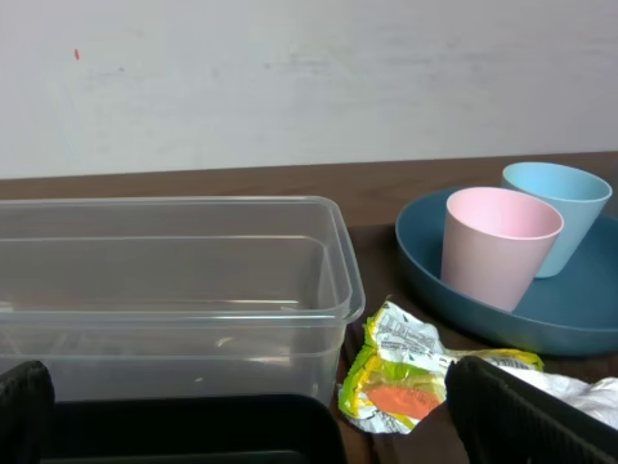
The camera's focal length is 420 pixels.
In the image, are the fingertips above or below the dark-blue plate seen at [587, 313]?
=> Below
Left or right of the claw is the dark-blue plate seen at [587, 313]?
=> Right
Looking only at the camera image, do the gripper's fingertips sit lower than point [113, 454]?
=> No
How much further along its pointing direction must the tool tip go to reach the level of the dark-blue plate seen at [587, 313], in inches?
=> 7.6 in
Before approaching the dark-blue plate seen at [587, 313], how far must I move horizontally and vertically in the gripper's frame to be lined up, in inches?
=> Right 10.4 in, down 5.0 in
